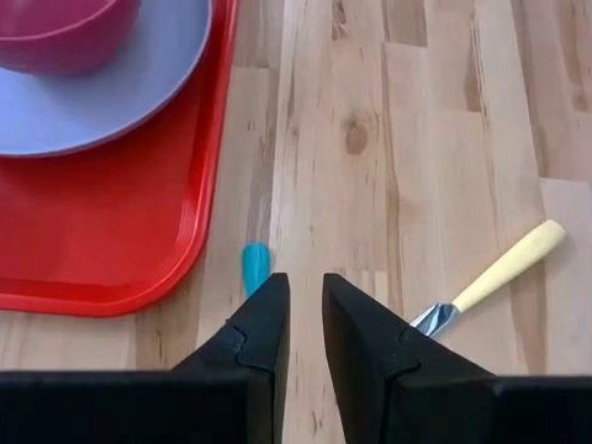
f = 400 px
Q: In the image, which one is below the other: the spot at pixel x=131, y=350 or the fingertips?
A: the spot at pixel x=131, y=350
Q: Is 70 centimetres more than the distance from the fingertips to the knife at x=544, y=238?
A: yes
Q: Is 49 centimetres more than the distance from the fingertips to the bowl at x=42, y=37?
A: yes
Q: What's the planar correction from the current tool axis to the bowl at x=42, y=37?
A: left 14.3 centimetres and up 7.9 centimetres
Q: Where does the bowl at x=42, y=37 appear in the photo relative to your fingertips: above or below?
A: above
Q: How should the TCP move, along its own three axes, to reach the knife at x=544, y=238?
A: right 19.0 centimetres, down 5.4 centimetres and forward 17.8 centimetres
